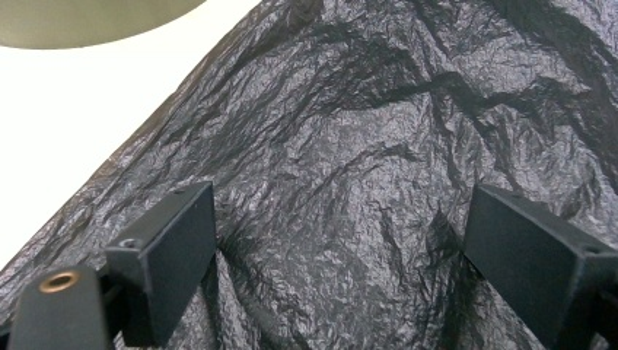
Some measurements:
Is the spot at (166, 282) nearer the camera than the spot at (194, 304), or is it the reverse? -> the spot at (166, 282)
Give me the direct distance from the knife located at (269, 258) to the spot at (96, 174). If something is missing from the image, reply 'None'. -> None
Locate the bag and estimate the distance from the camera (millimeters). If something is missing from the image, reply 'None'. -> (350, 181), 127 millimetres
